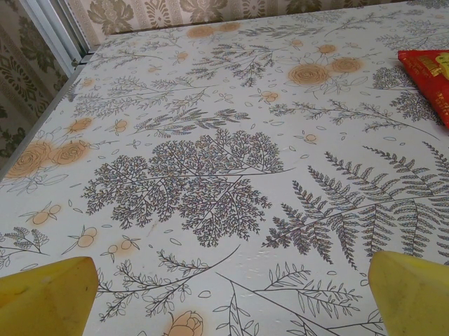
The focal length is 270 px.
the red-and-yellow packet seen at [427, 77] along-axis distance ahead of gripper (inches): 6.8
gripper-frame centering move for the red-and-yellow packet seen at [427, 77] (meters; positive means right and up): (+0.169, +0.041)
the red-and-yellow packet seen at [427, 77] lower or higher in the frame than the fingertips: higher
